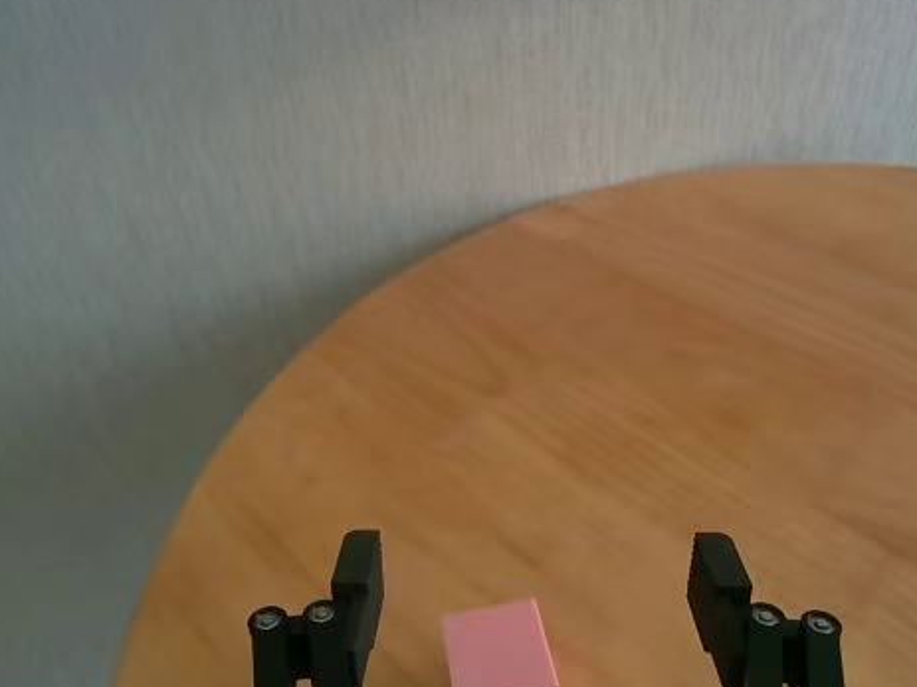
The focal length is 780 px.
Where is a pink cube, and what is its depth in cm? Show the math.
Pixel: (500, 650)
Endpoints: (448, 665), (550, 647)
Apparent size = √((550 − 448)² + (665 − 647)²) = 104 px
Actual size ≈ 3.0 cm
Distance = focal length × actual size ÷ apparent size = 780 × 3.0 ÷ 104 = 22.5 cm
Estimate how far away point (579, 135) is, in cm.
46.4
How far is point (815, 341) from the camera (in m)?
0.366
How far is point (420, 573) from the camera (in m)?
0.287
